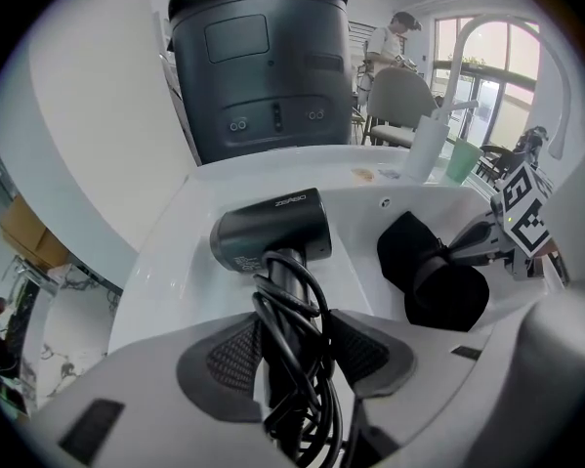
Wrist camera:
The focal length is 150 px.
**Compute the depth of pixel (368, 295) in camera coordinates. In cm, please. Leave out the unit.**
23.2

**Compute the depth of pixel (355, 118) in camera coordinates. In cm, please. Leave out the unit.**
89.2

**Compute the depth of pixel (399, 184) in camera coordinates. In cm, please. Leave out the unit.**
21.4

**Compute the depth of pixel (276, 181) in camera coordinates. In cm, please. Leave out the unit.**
22.9

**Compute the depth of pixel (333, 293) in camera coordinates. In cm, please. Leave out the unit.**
15.0

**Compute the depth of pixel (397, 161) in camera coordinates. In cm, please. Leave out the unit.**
25.2

